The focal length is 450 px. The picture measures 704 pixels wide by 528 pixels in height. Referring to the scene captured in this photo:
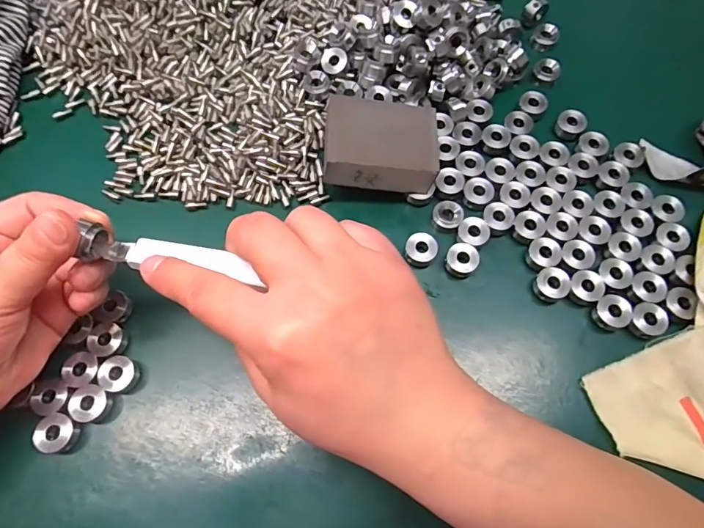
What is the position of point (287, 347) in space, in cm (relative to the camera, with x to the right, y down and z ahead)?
(-2.2, 2.9, 15.8)

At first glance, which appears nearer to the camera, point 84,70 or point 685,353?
point 685,353

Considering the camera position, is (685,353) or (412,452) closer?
(412,452)

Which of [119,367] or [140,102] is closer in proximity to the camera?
[119,367]

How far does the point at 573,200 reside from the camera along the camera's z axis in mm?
295

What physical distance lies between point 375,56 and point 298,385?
25.3 cm

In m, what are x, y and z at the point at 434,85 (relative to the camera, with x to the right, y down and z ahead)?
(0.058, -0.126, 0.321)

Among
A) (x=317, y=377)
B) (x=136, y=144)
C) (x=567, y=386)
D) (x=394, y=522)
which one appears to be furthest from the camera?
(x=136, y=144)

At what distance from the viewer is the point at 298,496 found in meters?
0.239

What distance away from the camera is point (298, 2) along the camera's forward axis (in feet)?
1.193

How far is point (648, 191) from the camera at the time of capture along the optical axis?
0.962ft

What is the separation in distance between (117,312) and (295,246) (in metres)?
0.153

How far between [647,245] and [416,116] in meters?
0.165

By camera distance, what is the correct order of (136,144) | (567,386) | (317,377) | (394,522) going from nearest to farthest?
(317,377), (394,522), (567,386), (136,144)

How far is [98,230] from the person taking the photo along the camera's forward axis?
0.713 ft

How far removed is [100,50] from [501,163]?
306mm

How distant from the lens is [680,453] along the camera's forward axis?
24.0 centimetres

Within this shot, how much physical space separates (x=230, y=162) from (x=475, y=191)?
0.536ft

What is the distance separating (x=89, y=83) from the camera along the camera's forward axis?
340 millimetres

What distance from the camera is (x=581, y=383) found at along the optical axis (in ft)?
0.848

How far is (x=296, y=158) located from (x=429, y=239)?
10.8cm

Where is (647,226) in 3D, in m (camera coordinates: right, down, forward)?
(0.186, -0.023, 0.285)

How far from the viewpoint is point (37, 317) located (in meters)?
0.238
